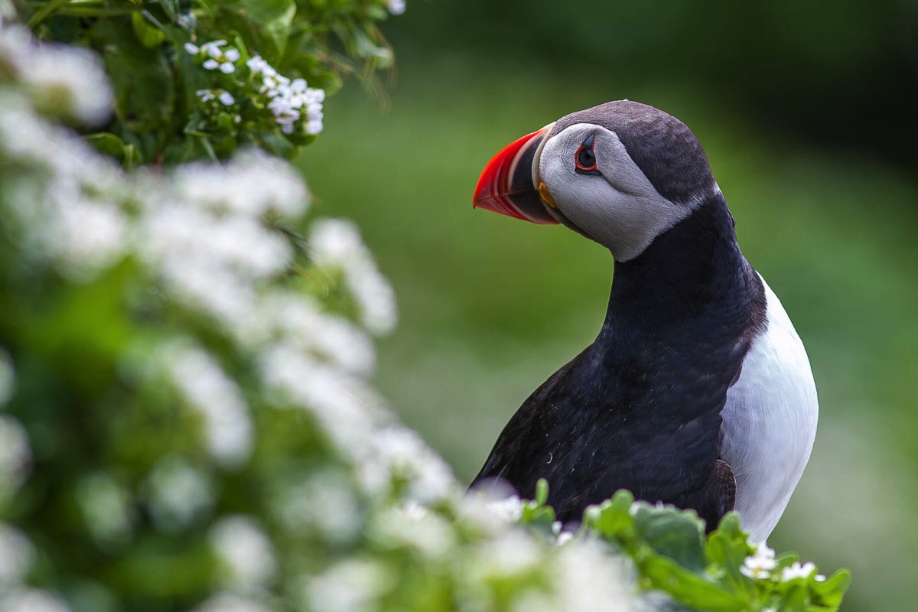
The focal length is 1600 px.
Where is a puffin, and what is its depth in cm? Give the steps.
Location: (658, 335)
Edges: (592, 107), (710, 529)
Size in the image = √((710 − 592)² + (529 − 107)²) = 438 px
Real size ≈ 15.5 cm
Depth = focal length × real size / size in the image = 1600 × 15.5 / 438 = 56.6 cm
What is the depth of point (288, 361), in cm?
35.0
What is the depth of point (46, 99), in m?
0.34
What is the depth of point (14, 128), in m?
0.34
